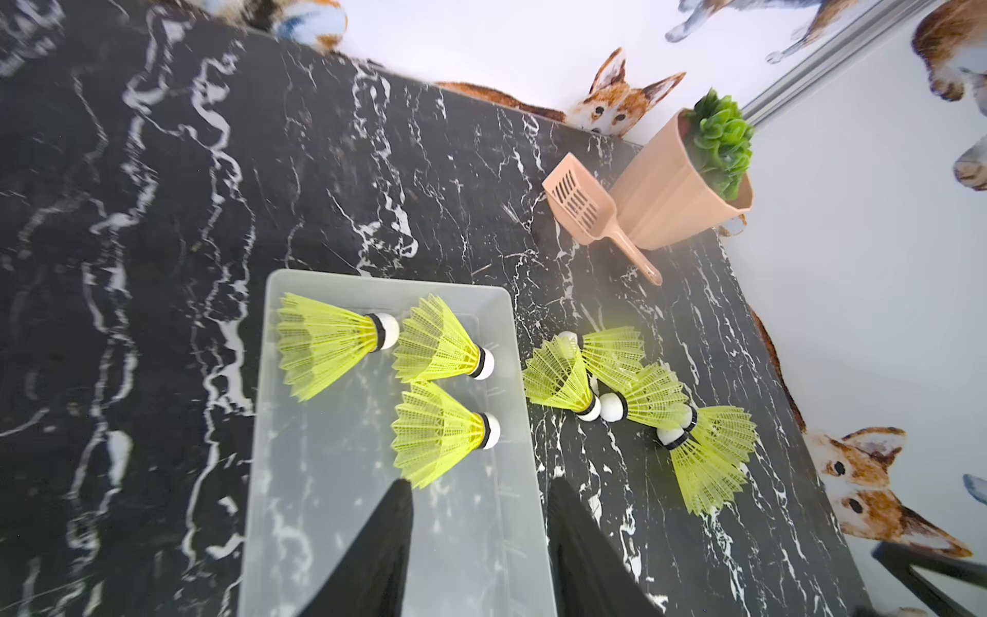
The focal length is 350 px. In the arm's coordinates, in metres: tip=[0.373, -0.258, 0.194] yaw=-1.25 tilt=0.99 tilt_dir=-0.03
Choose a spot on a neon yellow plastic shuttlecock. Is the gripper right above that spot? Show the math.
Neon yellow plastic shuttlecock: at (327, 337)
Spot straight below the gripper: (362, 483)
Gap right in the picture ≈ -0.041 m
Gap up in the picture ≈ 0.077 m
Picture right, in the arm's axes = (cos(yaw), sin(yaw)) = (cos(-1.25), sin(-1.25)) = (0.315, -0.949)
Picture up, in the arm's axes = (-sin(yaw), cos(yaw)) = (0.949, 0.315)
Move = gap right × picture right + gap up × picture up = -0.041 × (0.315, -0.949) + 0.077 × (0.949, 0.315) = (0.060, 0.063) m
Goal = tip + move = (0.373, -0.258) + (0.060, 0.063) = (0.433, -0.195) m
Length of the move = √(0.060² + 0.063²) = 0.087 m
Lined up (within 0.02 m)? 0.087 ≥ 0.02, so no
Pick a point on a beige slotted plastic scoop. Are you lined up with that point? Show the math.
Beige slotted plastic scoop: at (584, 209)
Spot straight below the gripper: (362, 483)
Gap right in the picture ≈ 0.241 m
Gap up in the picture ≈ 0.303 m
Picture right, in the arm's axes = (cos(yaw), sin(yaw)) = (cos(-1.25), sin(-1.25)) = (0.315, -0.949)
Picture up, in the arm's axes = (-sin(yaw), cos(yaw)) = (0.949, 0.315)
Move = gap right × picture right + gap up × picture up = 0.241 × (0.315, -0.949) + 0.303 × (0.949, 0.315) = (0.363, -0.133) m
Goal = tip + move = (0.373, -0.258) + (0.363, -0.133) = (0.736, -0.391) m
Length of the move = √(0.363² + (-0.133)²) = 0.387 m
Lined up (within 0.02 m)? 0.387 ≥ 0.02, so no
